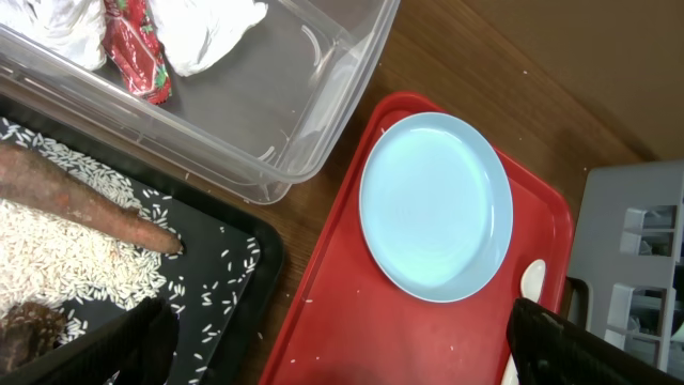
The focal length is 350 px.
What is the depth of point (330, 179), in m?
0.318
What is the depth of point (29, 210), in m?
0.225
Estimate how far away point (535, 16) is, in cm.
39.8
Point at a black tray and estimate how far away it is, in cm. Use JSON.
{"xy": [260, 271], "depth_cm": 27.8}
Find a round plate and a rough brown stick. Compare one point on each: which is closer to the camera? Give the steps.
Round plate: pixel (435, 209), depth ≈ 35.3 cm
Rough brown stick: pixel (86, 203), depth ≈ 21.8 cm
Comparison: 21.8 < 35.3
Answer: rough brown stick
